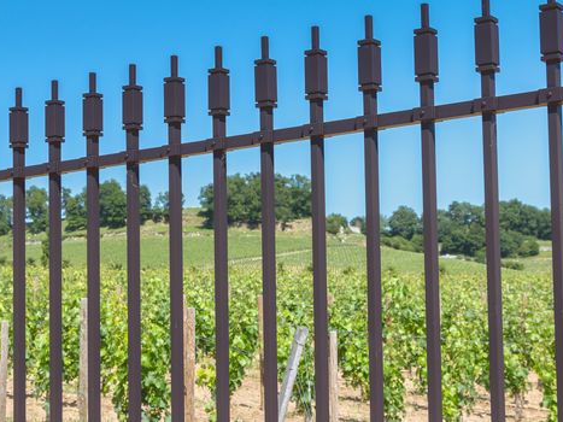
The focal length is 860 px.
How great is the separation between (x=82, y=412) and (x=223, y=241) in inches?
180

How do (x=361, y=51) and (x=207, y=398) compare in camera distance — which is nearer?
(x=361, y=51)

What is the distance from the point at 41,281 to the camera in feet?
64.1

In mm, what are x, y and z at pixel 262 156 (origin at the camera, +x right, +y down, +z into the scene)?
(-58, -165, 2595)

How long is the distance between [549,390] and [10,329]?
21.9 feet

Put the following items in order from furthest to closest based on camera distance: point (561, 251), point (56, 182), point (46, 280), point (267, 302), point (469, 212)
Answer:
point (469, 212)
point (46, 280)
point (56, 182)
point (267, 302)
point (561, 251)

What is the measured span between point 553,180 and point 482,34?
43 cm

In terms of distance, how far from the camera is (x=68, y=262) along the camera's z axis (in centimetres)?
3366

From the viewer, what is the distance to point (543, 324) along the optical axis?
33.8 feet

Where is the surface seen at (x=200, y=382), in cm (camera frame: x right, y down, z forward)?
(-77, 164, 819)

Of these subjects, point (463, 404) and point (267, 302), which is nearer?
point (267, 302)

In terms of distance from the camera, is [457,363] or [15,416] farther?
[457,363]

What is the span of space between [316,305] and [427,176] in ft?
1.65

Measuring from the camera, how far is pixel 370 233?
7.73ft

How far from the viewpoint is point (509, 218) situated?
38958mm

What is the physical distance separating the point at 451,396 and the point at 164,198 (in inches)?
456

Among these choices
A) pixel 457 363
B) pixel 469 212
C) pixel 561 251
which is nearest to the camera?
pixel 561 251

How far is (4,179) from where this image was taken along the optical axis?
342 centimetres

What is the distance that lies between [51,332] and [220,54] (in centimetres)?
124

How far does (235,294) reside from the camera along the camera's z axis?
13878mm

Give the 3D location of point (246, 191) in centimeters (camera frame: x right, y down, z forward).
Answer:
(-71, -40, 1752)

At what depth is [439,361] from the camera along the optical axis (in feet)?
7.47

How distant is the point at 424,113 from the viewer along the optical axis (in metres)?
2.31
